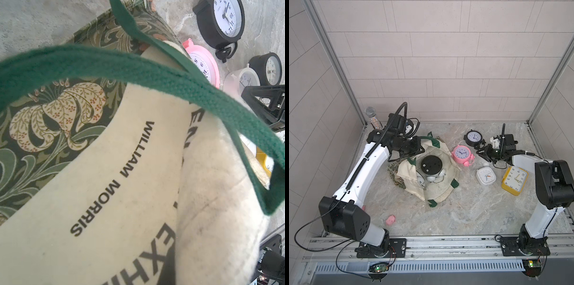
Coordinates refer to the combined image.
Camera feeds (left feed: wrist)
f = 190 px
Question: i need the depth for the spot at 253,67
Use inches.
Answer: Somewhere near 17.2 inches.

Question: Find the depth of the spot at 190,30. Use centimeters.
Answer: Somewhere near 37.6 centimeters.

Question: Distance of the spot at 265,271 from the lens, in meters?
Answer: Close to 0.457 meters.

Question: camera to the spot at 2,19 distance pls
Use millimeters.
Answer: Depth: 265 millimeters.

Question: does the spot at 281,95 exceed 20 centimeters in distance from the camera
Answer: Yes

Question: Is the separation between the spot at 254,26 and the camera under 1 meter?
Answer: Yes

